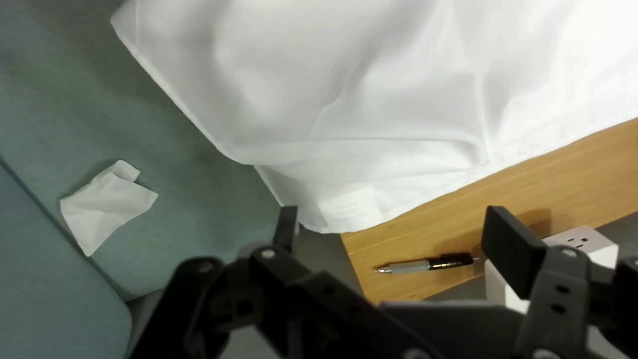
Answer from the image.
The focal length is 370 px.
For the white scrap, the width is 12.7 cm.
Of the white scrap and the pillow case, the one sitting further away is the white scrap.
